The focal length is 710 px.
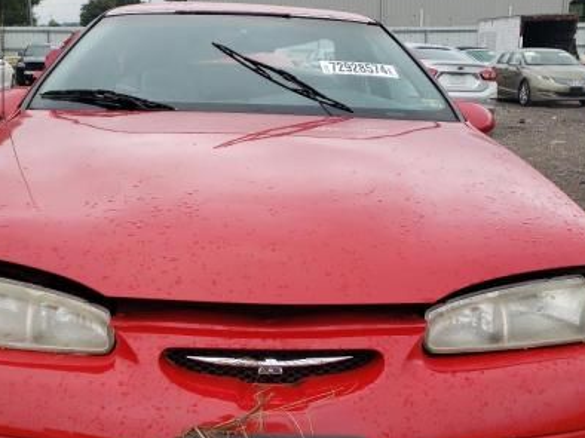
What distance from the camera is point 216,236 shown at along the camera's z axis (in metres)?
1.35

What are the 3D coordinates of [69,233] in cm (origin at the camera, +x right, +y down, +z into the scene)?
(-43, 3, 135)

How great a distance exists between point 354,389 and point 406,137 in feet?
3.45

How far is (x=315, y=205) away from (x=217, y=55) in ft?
3.99

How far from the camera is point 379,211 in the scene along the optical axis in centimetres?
151

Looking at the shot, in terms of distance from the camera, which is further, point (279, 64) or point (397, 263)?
point (279, 64)

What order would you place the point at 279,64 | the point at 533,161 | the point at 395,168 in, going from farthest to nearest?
the point at 533,161, the point at 279,64, the point at 395,168

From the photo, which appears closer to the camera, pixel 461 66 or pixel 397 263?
pixel 397 263

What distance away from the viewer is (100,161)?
1.71 m

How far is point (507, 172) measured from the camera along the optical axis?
188 centimetres

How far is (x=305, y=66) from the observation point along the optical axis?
261cm

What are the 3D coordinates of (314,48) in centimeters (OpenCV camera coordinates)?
(8, -64, 272)

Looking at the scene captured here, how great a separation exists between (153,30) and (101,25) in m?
0.27

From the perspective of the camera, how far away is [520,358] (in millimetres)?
1379

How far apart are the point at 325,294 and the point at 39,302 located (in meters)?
0.53

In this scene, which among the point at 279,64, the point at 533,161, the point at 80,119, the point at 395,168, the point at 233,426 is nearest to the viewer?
the point at 233,426

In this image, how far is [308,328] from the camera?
1.29 m

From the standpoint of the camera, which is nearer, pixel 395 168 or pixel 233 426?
pixel 233 426

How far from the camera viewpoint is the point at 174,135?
193 cm

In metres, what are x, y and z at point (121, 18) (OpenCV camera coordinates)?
(-0.67, -0.78, 2.80)

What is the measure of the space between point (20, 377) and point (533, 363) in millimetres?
960

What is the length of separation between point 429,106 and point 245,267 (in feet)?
4.81

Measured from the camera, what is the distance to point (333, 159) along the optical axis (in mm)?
1807
